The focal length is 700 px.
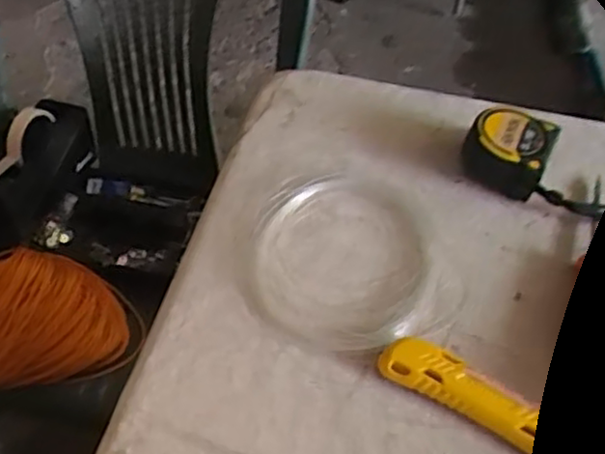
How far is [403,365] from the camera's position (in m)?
0.459

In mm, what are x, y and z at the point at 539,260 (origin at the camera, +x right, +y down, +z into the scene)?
(177, 25, 534)

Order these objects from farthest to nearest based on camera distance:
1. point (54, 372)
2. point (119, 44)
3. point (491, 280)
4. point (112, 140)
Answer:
1. point (112, 140)
2. point (119, 44)
3. point (54, 372)
4. point (491, 280)

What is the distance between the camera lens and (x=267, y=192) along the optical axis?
1.842 feet

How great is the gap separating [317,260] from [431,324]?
94 mm

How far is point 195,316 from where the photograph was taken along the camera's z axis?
48.6 cm

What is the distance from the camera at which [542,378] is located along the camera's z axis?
0.470 meters

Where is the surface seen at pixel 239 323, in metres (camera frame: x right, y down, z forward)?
(-0.043, 0.066, 0.484)

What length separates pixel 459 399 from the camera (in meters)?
0.450

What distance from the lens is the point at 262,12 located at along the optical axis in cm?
221.7

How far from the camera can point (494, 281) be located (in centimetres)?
52.1

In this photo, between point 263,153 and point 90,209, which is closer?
point 263,153

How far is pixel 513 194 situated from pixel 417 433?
8.70 inches

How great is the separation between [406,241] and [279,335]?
0.130m

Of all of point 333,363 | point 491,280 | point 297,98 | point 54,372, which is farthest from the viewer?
point 54,372

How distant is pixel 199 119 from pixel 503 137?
53.2cm

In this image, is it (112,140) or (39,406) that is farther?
(112,140)

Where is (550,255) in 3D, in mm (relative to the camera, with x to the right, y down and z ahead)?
(186, 21, 537)

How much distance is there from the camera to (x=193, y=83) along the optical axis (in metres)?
0.949

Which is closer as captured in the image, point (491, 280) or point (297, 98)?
point (491, 280)

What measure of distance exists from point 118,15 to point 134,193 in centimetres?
27.5

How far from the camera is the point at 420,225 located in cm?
55.3

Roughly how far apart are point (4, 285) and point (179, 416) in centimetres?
51.6
